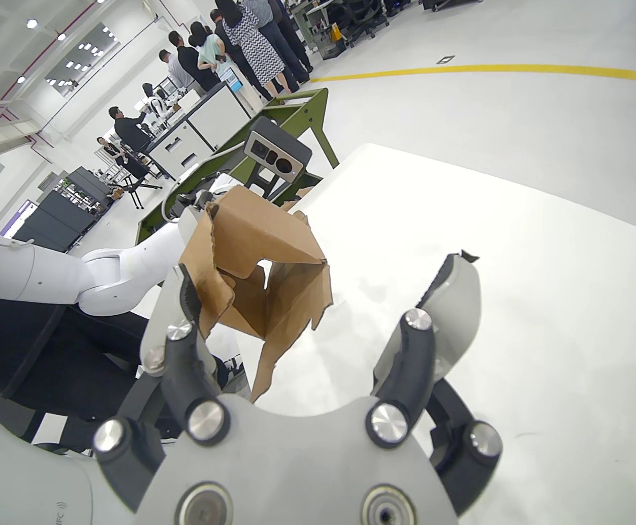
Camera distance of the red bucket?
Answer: no red bucket visible
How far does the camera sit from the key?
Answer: not found
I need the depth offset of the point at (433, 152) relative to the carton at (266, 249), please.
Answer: approximately 1.32 metres
